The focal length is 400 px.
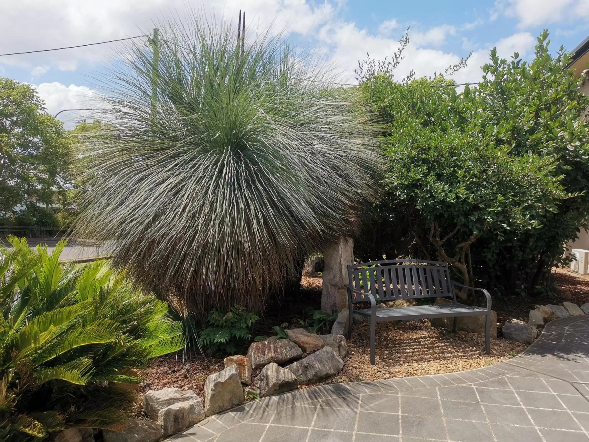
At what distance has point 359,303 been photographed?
489 cm

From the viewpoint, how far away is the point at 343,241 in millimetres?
4371

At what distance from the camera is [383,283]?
5.04 metres

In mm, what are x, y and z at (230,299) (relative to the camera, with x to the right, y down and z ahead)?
(-567, 696, 3582)

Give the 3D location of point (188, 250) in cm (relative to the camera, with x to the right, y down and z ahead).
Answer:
(-88, 25, 336)

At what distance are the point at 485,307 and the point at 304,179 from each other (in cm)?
273

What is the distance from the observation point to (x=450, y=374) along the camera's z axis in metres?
3.38

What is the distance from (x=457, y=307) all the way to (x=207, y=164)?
2.90 m

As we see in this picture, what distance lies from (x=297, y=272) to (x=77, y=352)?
8.61 feet

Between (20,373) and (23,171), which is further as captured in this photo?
(23,171)

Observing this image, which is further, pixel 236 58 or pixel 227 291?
pixel 236 58

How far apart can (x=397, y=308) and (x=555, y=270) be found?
16.3ft

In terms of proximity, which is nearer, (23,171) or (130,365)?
(130,365)

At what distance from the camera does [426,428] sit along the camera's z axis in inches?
100

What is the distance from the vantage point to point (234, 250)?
337cm

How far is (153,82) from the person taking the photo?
415 centimetres

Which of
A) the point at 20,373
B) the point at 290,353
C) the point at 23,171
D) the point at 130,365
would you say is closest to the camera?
the point at 20,373

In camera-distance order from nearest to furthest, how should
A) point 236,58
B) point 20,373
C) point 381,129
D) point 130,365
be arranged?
1. point 20,373
2. point 130,365
3. point 236,58
4. point 381,129

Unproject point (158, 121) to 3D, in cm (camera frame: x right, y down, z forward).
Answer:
(-134, -98, 398)

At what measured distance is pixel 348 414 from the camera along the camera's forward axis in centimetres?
271

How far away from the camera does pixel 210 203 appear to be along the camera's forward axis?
3455mm

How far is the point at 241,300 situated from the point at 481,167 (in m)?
2.75

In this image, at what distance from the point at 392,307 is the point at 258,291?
1789 mm
